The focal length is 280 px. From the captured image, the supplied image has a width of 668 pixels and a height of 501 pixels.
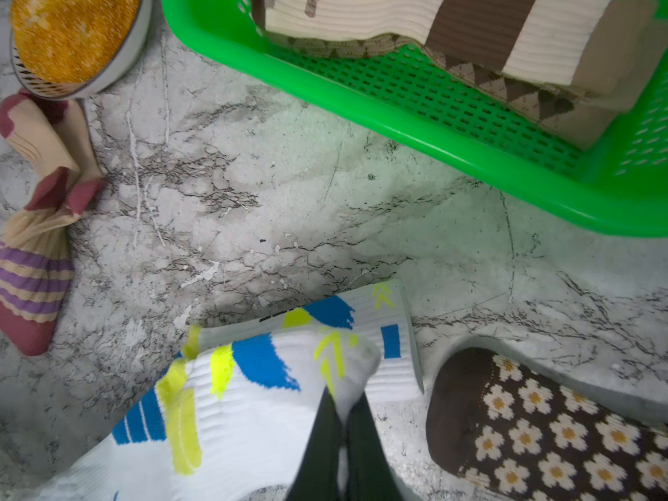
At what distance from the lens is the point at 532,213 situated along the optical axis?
0.701 ft

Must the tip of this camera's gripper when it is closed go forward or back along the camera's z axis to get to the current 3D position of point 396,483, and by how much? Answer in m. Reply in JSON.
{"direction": "back", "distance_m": 0.037}

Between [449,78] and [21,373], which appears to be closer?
[449,78]

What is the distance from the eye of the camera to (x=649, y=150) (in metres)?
0.16

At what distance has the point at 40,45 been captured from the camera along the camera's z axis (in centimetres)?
30.4

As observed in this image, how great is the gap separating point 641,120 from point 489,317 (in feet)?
0.52

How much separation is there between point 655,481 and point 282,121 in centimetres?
38.0

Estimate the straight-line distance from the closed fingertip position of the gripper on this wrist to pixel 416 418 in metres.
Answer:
0.16

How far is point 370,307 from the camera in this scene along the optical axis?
0.22 meters

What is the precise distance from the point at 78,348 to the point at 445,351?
384 mm

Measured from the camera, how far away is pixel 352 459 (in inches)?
2.71

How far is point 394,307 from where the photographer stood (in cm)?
21.8

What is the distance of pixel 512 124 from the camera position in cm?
21.3

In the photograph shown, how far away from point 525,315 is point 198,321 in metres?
0.29

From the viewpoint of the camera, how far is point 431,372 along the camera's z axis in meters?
0.22

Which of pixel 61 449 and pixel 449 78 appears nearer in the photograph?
pixel 449 78

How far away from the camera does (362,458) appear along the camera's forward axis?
0.210ft

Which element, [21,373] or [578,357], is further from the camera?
[21,373]

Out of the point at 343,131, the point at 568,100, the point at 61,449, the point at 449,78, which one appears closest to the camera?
the point at 568,100

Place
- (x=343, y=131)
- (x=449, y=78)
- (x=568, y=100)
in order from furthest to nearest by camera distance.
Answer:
(x=343, y=131) > (x=449, y=78) > (x=568, y=100)

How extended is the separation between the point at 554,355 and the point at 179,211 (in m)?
0.36

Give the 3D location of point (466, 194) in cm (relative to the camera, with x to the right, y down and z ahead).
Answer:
(11.1, -4.4, 22.9)

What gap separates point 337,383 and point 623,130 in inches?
9.83

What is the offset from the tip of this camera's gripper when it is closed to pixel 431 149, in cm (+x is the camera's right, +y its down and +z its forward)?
(4.9, -9.9, 5.1)

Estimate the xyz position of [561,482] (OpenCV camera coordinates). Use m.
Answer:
(0.153, 0.145, 0.186)

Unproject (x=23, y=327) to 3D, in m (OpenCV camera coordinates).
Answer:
(-0.325, 0.075, 0.308)

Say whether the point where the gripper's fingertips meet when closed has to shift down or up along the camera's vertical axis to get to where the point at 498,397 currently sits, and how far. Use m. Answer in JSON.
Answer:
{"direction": "down", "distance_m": 0.050}
